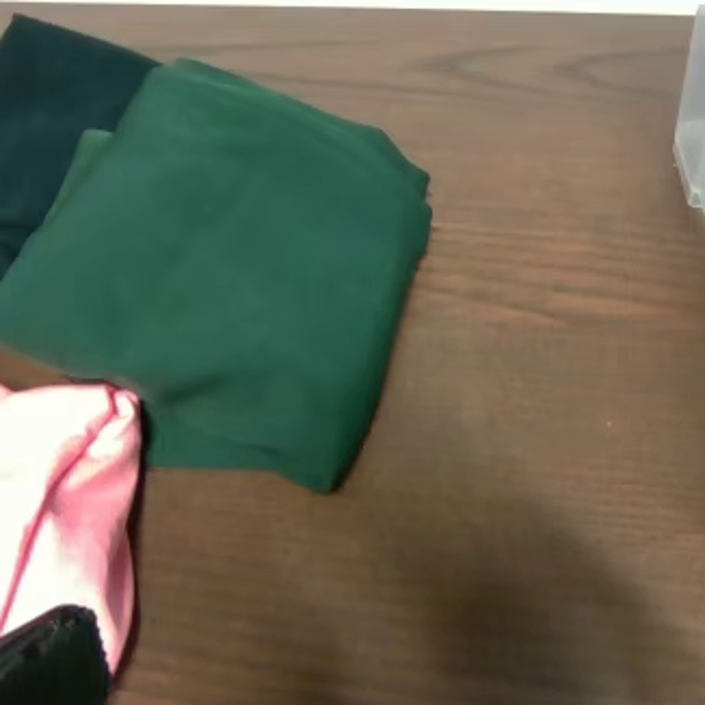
(1) Is the fingertip distance to the dark green cloth seen at [206, 284] shorter than 0.4 m?
1) No
2) Yes
Solution: 2
